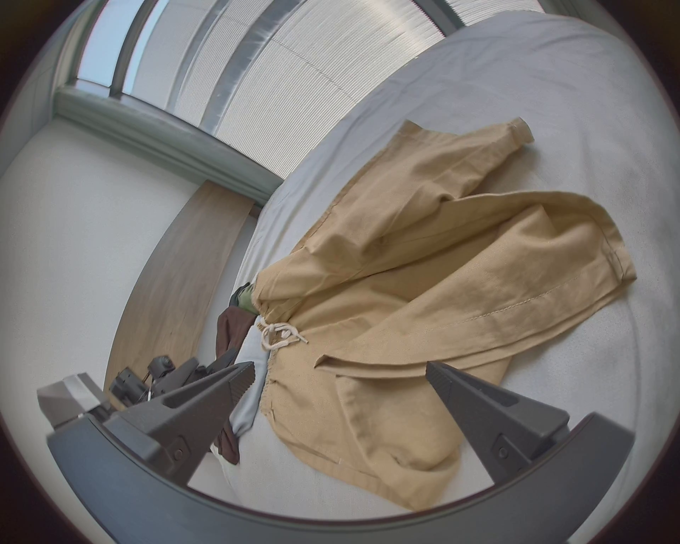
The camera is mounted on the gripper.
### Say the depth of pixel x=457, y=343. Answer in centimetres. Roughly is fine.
Roughly 10 cm.

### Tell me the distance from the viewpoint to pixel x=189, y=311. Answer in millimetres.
704 mm.

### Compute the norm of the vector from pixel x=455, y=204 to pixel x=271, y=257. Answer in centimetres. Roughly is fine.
About 51 cm, straight-line.

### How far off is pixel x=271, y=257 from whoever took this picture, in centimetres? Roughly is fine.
Approximately 52 cm.

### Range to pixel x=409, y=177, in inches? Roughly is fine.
Its depth is about 4 in.

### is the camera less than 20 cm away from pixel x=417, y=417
yes

